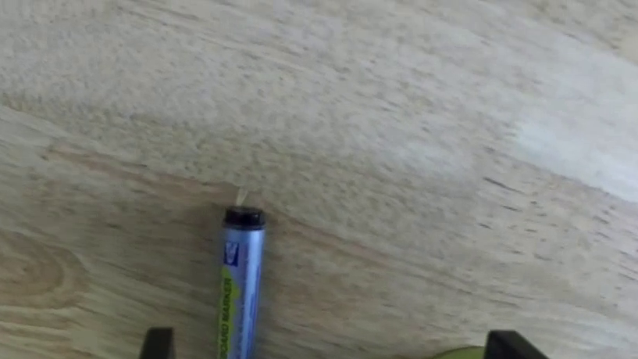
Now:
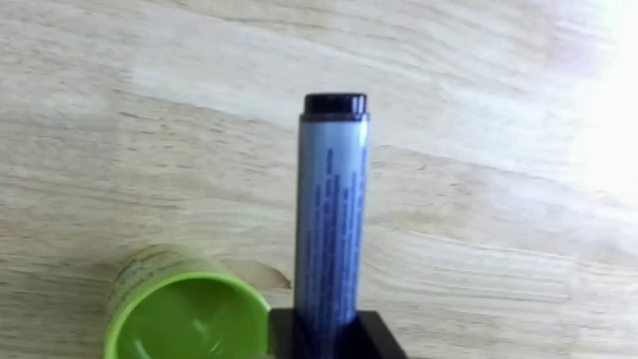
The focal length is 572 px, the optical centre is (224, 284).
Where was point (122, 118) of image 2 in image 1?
[485, 185]
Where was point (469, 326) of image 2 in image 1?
out of view
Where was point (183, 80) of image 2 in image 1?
[579, 148]
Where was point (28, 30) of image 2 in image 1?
[403, 56]
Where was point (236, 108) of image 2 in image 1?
[637, 194]
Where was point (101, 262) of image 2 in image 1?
[401, 354]
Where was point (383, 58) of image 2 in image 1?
out of view
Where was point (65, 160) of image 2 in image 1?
[397, 226]
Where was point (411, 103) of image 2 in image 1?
out of view
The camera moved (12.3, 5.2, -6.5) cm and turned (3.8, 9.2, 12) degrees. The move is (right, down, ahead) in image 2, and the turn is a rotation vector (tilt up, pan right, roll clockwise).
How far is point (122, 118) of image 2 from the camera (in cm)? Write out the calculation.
Same point in image 1: (485, 185)
Lens distortion: small
With the camera's turn undone = (485, 185) rotated by (-3.8, -9.2, -12) degrees = (359, 188)
Disparity in x = 359 - 122 = 237 px
Pixels from centre = 359 - 224 = 135 px
Depth = (focal length · move right - pixels from centre · move ahead) / disparity = (572 · 12.3 - 135 · (-6.5)) / 237 = (7035.6 - (-877.5)) / 237 = 7913.1 / 237 = 33.4 cm
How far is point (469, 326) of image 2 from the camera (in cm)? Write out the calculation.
Same point in image 1: out of view, so can't triangulate
Depth ≈ 41.8 cm
